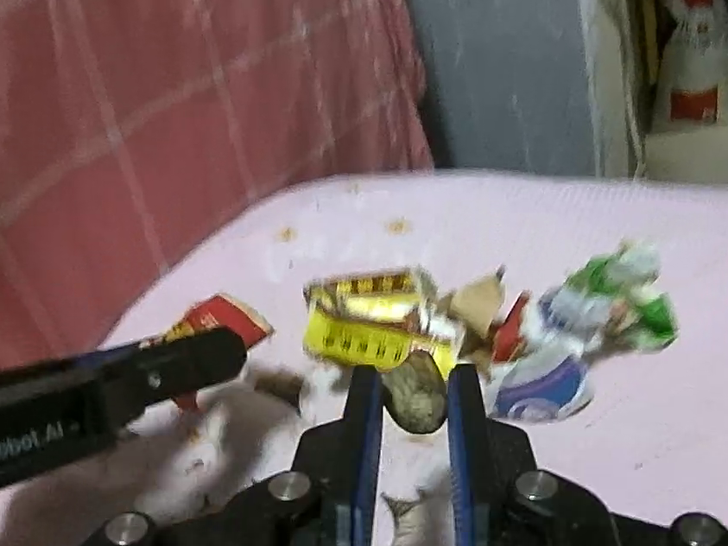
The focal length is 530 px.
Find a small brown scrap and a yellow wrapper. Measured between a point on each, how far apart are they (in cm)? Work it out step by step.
Small brown scrap: pixel (416, 399), depth: about 11.8 cm
Yellow wrapper: pixel (364, 340), depth: about 20.2 cm
Offset in the image plane: about 1.9 cm
Depth offset = 20.2 - 11.8 = 8.4 cm
Distance = sqrt(offset in the image plane^2 + depth offset^2) = sqrt(1.9^2 + 8.4^2) = 8.6 cm
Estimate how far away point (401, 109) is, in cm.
59.0
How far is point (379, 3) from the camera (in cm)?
53.8
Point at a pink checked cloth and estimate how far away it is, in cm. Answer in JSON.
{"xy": [144, 66], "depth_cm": 30.7}
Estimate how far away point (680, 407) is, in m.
0.165
